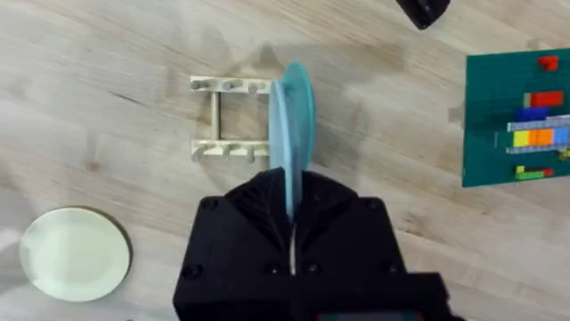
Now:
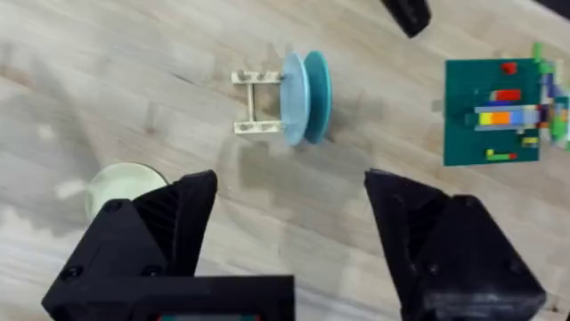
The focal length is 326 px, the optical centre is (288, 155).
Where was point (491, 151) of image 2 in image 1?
[521, 168]
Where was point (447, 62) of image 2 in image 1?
[469, 59]
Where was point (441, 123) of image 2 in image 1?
[460, 136]
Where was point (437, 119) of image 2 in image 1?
[455, 131]
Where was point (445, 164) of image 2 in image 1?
[464, 185]
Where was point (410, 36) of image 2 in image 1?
[420, 27]
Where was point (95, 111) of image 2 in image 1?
[18, 146]
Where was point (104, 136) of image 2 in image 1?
[34, 177]
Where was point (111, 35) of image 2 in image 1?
[25, 46]
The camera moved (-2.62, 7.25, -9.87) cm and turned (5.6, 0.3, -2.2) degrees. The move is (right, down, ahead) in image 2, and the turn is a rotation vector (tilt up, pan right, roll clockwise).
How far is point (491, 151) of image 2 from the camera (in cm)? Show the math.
Same point in image 1: (521, 168)
Lens distortion: small
With the camera's turn undone = (521, 168) rotated by (-5.6, -0.3, 2.2) degrees = (519, 209)
Shift in y = 209 − 151 = 58 px
Pixels from centre = 209 − 155 = 54 px
Depth = (focal length × move down − pixels from centre × move ahead) ÷ shift = (326 × 7.25 − 54 × (-9.87)) ÷ 58 = (2363.5 − (-532.98)) ÷ 58 = 2896.48 ÷ 58 = 49.9 cm
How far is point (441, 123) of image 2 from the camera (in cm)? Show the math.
Same point in image 1: (460, 136)
Lens distortion: small
With the camera's turn undone = (460, 136) rotated by (-5.6, -0.3, 2.2) degrees = (458, 174)
Shift in y = 174 − 123 = 51 px
Pixels from centre = 174 − 155 = 19 px
Depth = (focal length × move down − pixels from centre × move ahead) ÷ shift = (326 × 7.25 − 19 × (-9.87)) ÷ 51 = (2363.5 − (-187.53)) ÷ 51 = 2551.03 ÷ 51 = 50.0 cm
